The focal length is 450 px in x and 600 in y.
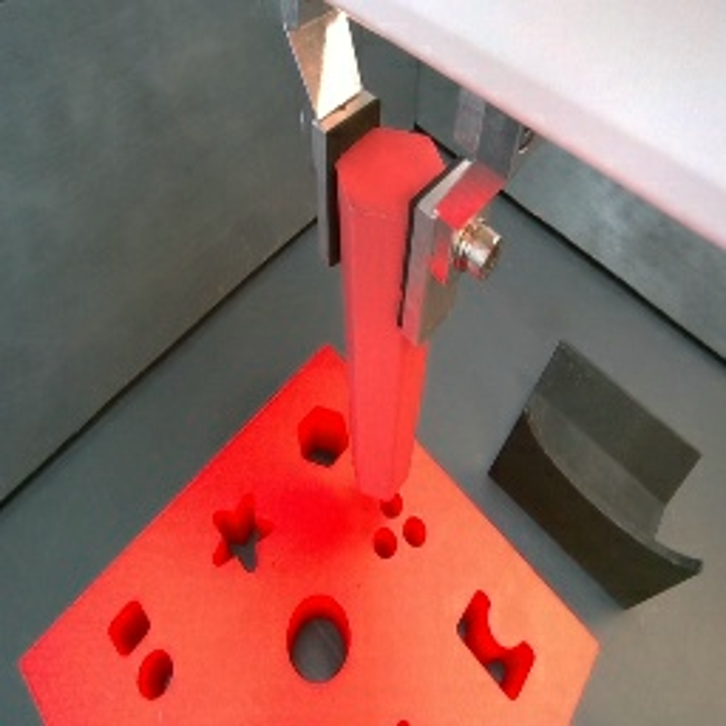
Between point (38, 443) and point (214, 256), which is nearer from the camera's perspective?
point (38, 443)

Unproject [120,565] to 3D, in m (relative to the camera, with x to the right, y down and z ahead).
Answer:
(-0.136, 0.087, 0.256)

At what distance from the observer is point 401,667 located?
9.63 inches

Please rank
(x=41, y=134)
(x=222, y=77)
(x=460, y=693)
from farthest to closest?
(x=222, y=77), (x=41, y=134), (x=460, y=693)

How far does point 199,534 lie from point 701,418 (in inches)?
16.73

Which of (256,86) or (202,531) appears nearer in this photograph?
(202,531)

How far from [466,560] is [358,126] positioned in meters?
0.210

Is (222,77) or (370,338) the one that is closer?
(370,338)

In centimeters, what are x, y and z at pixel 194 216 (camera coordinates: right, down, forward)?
(-13.7, -9.6, 37.9)

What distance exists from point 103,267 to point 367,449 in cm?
25.4

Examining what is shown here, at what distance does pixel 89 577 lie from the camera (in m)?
0.298

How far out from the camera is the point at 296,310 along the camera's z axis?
0.410 m

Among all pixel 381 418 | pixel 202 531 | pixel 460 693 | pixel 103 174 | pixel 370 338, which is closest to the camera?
pixel 370 338

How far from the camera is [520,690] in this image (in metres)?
0.245

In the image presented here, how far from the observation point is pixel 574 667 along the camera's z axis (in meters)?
0.251

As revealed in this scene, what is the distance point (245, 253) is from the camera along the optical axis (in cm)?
41.4

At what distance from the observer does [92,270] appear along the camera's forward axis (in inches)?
13.11

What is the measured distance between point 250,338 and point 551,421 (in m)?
0.263

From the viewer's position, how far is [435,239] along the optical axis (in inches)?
4.52

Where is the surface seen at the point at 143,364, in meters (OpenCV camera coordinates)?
(-0.173, -0.001, 0.361)

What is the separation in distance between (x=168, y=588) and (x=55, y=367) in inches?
6.40

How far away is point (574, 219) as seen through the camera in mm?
462

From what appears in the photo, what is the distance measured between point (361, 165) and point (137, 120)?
290 millimetres
